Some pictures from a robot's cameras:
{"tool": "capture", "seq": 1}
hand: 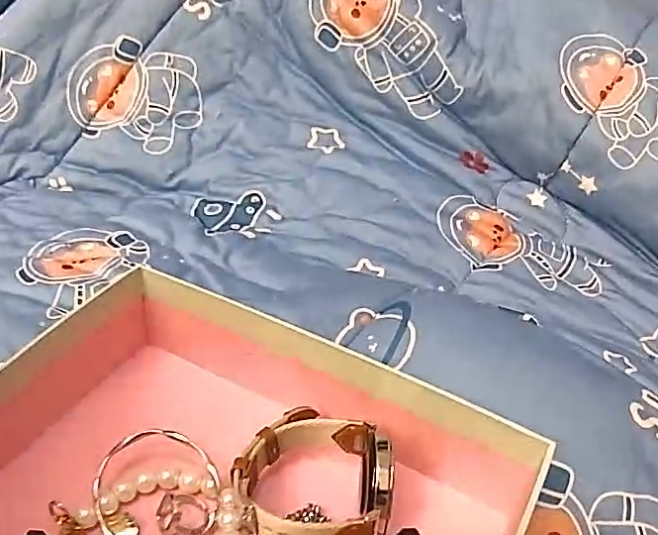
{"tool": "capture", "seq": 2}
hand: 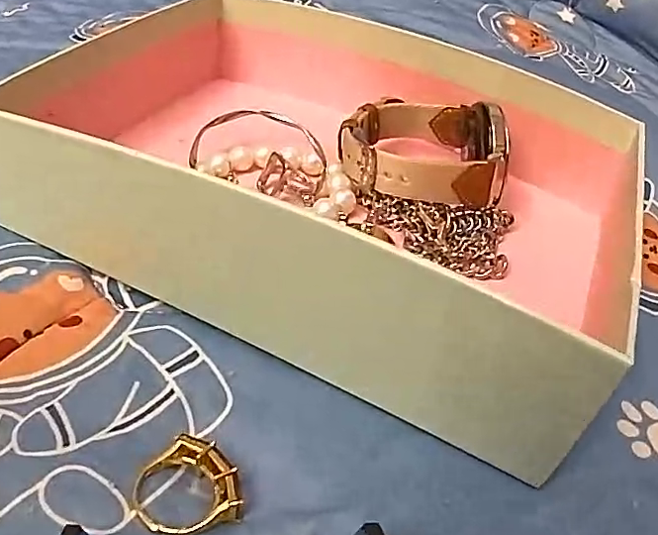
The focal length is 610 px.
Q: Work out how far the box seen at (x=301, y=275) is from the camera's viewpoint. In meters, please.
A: 0.14
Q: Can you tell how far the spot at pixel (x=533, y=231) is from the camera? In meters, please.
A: 0.23
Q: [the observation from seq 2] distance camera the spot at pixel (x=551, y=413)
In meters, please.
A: 0.13
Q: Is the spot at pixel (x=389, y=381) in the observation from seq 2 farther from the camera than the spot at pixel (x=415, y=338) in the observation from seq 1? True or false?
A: false
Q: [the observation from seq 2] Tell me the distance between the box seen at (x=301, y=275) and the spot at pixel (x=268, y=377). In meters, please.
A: 0.03
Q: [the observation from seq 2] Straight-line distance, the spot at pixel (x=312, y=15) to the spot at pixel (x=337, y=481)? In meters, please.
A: 0.21
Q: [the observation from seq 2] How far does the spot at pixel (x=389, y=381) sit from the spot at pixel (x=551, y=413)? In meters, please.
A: 0.04
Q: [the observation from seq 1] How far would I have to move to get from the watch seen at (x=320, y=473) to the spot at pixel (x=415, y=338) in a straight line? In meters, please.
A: 0.08
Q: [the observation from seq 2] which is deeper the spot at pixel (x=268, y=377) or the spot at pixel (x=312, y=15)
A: spot at pixel (x=312, y=15)
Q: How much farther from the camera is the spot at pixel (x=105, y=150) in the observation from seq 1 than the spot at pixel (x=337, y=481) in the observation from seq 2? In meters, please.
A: 0.30
